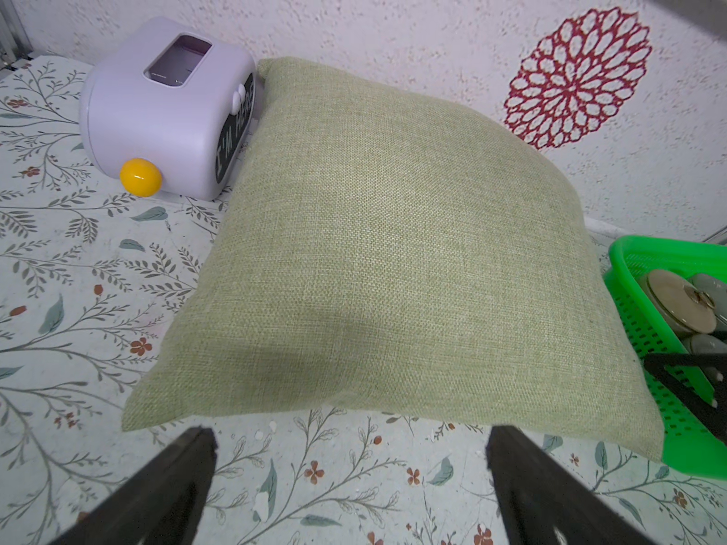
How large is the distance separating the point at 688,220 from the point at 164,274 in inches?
33.56

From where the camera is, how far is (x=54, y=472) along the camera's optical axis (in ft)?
0.631

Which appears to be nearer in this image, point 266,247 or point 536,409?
point 266,247

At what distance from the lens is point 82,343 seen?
0.234 m

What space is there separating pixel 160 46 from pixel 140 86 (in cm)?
7.0

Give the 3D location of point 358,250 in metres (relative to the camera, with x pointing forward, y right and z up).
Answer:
(0.194, -0.004, 0.014)

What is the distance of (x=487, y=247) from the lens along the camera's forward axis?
22.7 cm

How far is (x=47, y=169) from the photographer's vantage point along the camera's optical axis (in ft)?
0.996

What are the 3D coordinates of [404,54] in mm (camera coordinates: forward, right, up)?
(395, 52, 267)

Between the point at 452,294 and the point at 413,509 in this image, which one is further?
the point at 413,509

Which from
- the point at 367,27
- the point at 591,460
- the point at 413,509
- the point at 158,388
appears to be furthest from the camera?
the point at 367,27

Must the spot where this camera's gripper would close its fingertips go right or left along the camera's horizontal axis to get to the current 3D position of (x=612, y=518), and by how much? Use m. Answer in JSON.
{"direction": "right", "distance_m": 0.053}

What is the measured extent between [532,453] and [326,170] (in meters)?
0.192

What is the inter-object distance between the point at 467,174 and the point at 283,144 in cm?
15.5

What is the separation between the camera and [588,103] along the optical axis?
0.431 meters

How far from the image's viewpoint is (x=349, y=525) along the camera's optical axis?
22.3 cm

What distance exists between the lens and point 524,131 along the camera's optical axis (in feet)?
1.527

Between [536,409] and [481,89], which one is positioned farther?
[481,89]

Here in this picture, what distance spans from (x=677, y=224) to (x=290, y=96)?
736 millimetres

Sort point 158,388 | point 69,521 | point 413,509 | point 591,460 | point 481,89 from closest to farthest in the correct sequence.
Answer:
point 158,388, point 69,521, point 413,509, point 591,460, point 481,89

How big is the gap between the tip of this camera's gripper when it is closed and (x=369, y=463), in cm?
18.1

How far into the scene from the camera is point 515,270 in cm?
22.9

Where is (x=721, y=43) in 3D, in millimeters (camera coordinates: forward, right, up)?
(373, 434, 260)

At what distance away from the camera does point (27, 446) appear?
0.638 feet

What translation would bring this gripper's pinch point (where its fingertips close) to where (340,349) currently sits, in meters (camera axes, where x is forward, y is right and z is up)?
(0.083, -0.013, 0.007)

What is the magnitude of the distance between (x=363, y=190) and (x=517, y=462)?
0.172 metres

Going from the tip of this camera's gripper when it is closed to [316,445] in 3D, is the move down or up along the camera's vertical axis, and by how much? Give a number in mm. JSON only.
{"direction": "down", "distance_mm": 80}
